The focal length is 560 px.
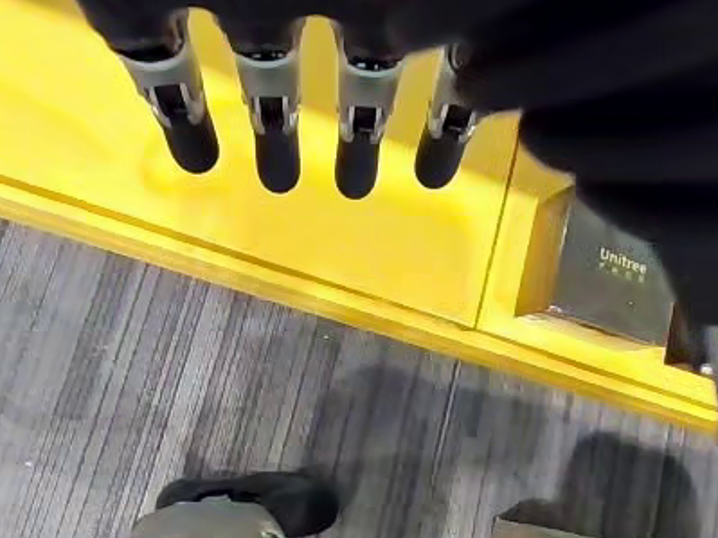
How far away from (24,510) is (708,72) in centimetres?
61.1

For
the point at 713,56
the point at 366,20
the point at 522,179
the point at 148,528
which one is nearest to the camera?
the point at 713,56

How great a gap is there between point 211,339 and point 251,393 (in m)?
0.068

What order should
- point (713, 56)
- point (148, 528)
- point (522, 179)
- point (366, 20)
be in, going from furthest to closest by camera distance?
1. point (522, 179)
2. point (148, 528)
3. point (366, 20)
4. point (713, 56)

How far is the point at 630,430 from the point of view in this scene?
0.647 meters

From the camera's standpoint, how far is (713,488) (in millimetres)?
666

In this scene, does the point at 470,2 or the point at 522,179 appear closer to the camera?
the point at 470,2

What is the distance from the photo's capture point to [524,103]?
2.58 inches

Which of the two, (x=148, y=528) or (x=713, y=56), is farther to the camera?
(x=148, y=528)

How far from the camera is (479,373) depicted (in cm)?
61.7

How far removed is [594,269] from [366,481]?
0.309 metres

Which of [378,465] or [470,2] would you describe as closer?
[470,2]

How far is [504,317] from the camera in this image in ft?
1.440

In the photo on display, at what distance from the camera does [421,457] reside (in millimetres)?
585

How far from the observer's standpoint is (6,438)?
50.2 cm

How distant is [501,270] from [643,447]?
36.1 centimetres

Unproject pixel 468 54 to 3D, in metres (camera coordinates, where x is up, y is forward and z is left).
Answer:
(0.023, 0.064, -0.012)

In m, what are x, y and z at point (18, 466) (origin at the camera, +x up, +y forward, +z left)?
(-0.186, 0.500, 0.321)

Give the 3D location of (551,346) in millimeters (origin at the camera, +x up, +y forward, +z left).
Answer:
(-61, 445, -150)

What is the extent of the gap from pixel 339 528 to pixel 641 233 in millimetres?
556

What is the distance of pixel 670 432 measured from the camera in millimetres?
659

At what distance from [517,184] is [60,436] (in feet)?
1.538

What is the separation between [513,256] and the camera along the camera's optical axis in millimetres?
446
